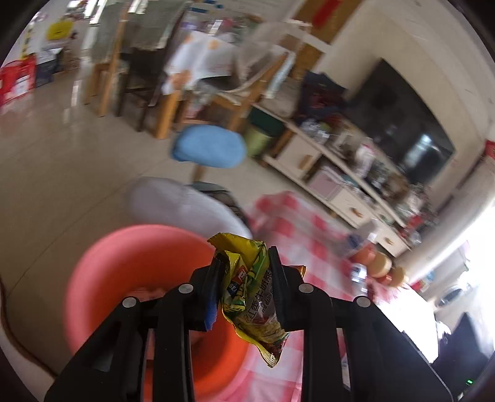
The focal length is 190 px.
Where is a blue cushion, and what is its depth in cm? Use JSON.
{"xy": [201, 144], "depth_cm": 53.9}
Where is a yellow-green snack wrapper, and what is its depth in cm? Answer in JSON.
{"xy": [248, 305], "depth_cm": 8.7}
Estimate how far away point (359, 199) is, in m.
1.430
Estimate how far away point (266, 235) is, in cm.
41.0
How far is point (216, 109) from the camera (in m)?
1.683
